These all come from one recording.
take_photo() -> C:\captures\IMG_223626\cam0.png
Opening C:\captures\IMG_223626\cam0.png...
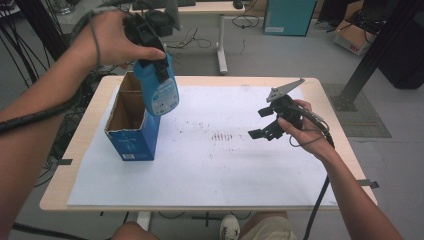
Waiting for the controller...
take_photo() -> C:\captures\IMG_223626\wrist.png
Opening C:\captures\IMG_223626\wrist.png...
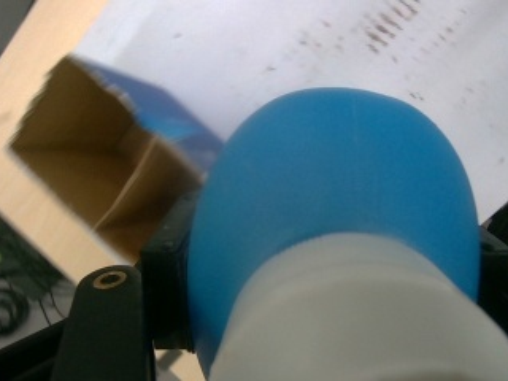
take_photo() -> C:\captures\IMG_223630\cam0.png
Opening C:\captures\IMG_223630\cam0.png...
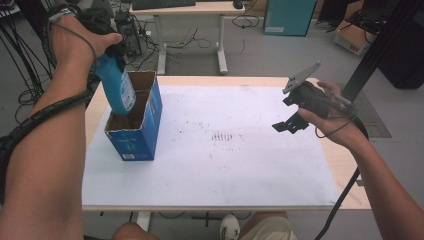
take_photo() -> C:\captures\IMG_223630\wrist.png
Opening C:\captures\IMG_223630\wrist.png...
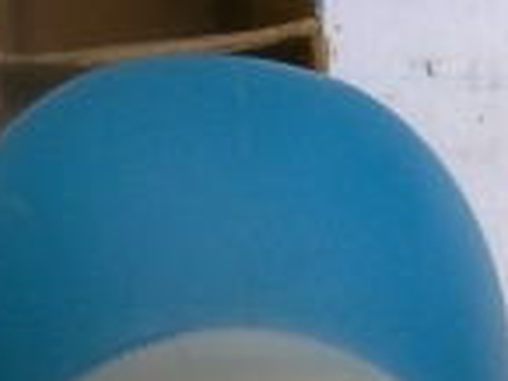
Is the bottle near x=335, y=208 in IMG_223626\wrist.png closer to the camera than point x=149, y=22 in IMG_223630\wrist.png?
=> yes
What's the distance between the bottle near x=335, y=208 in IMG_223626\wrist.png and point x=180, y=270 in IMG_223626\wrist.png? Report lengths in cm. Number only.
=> 4.3
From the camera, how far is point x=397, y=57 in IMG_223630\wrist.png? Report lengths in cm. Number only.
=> 41.0
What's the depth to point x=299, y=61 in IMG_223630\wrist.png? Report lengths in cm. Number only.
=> 22.9
